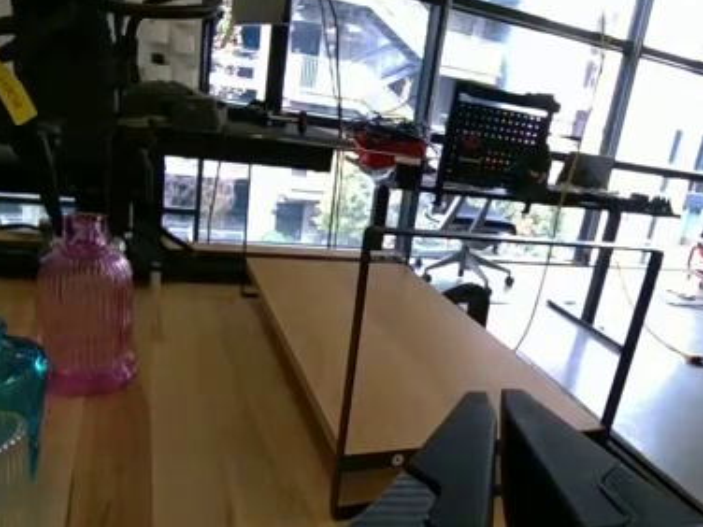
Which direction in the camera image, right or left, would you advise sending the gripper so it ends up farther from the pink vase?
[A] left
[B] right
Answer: B
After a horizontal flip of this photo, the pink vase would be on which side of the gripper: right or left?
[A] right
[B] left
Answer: A
